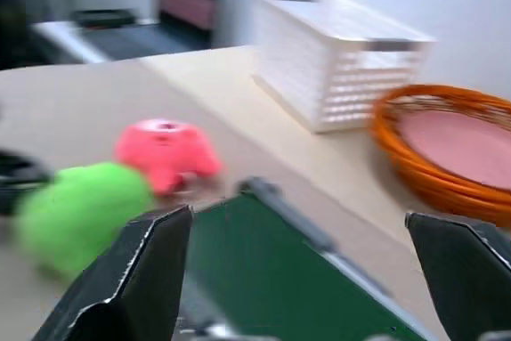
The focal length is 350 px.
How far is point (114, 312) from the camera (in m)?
0.058
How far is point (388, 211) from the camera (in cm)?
36.7
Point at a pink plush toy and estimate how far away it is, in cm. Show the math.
Pixel: (168, 150)
Edge pixels: (152, 120), (180, 189)
Size in pixels = sqrt((180 - 152)^2 + (189 - 120)^2) = 74 px
Physical size: about 7.3 cm
Distance = focal length * physical size / size in pixels = 350 * 7.3 / 74 = 34.5 cm
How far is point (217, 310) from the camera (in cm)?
19.6
